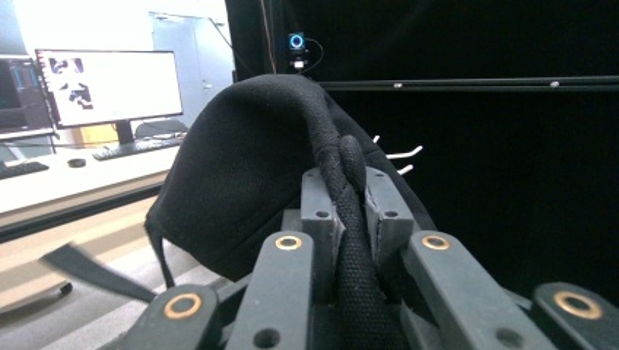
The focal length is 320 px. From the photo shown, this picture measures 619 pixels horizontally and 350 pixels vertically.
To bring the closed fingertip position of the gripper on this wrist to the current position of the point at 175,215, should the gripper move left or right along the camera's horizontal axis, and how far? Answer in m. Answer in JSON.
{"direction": "left", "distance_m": 0.086}

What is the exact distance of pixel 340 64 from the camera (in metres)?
1.347

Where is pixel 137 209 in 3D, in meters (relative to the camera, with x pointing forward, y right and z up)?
(1.413, -0.764, -0.157)

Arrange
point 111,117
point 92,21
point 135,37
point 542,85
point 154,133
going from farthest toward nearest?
point 135,37, point 92,21, point 154,133, point 111,117, point 542,85

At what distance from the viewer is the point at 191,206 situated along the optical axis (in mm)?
179

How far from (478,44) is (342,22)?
0.530 m

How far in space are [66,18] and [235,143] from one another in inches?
156.42

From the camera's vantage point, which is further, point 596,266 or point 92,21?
point 92,21

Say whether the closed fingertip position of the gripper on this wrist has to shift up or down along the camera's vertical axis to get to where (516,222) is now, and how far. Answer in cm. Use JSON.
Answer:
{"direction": "down", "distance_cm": 16.4}

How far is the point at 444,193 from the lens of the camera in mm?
1231

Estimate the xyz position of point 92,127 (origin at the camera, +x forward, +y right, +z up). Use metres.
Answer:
(1.604, -1.101, 0.240)

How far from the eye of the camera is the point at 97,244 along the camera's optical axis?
1.324 metres

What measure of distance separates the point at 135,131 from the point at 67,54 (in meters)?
0.621

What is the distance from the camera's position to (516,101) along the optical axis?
102.0 centimetres

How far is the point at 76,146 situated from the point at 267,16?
120.2 cm

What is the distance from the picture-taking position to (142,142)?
1758mm

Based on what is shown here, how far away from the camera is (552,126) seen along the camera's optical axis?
3.219 feet

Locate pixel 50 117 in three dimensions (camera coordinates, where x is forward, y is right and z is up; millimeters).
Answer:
(1413, -1163, 258)

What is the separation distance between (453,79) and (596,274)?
2.563 feet

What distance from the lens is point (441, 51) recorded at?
1.108 metres

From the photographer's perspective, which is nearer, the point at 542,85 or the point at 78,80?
the point at 542,85

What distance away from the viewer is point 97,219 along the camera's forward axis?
1.304m

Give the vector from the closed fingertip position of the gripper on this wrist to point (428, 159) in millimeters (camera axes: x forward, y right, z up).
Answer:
(1123, 461, 64)

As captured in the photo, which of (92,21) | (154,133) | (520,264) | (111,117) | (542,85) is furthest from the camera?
(92,21)

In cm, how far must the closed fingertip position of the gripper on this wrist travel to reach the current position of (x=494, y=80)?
114.2

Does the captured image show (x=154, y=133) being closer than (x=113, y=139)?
No

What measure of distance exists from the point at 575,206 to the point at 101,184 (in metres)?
1.699
